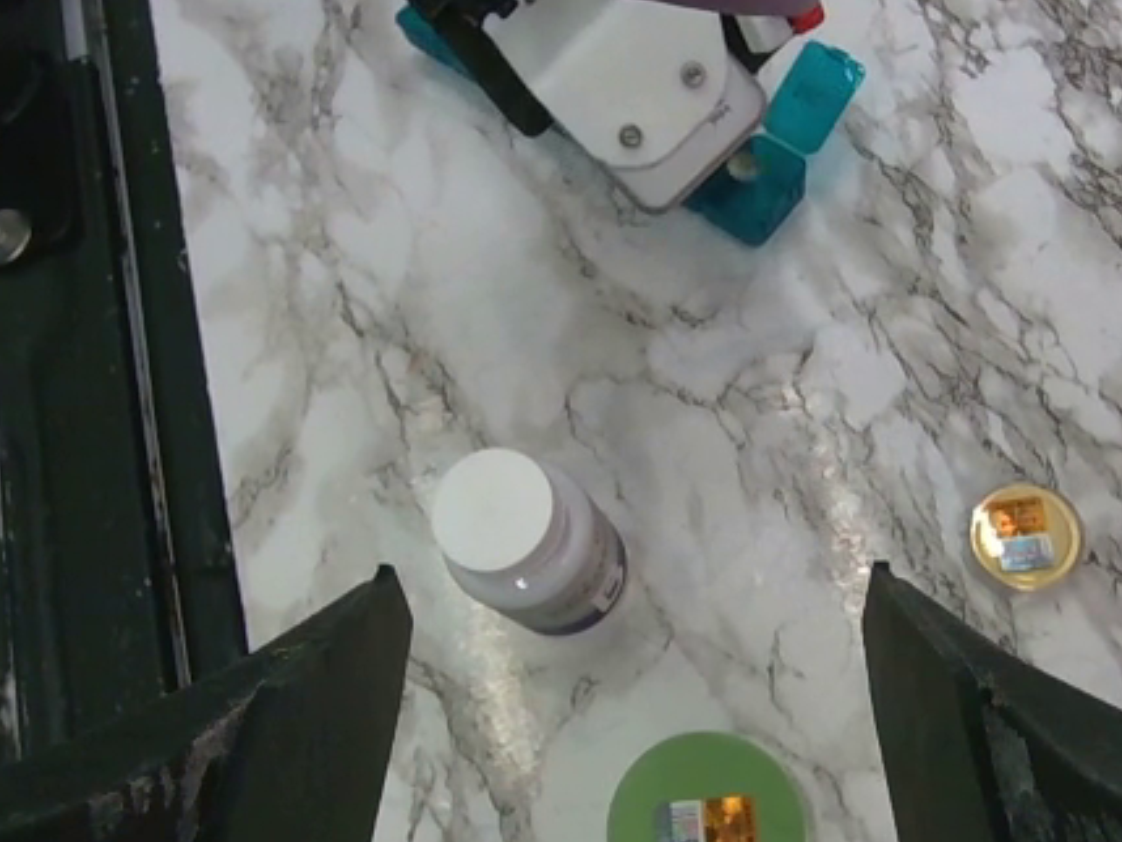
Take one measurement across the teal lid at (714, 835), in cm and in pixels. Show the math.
Actual size ≈ 4.9 cm
Edge pixels: (608, 835), (806, 835)
Size in the image = 806 - 608 = 198 px
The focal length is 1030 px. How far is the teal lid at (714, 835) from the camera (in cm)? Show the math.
Distance from the camera = focal length · actual size / size in the image = 1030 · 4.9 / 198 = 25.5 cm
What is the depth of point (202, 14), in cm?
50.6
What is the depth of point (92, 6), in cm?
52.1
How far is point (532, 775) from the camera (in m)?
0.366
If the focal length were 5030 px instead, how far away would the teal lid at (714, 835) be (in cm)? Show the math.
Distance from the camera = focal length · actual size / size in the image = 5030 · 4.9 / 198 = 124.5 cm
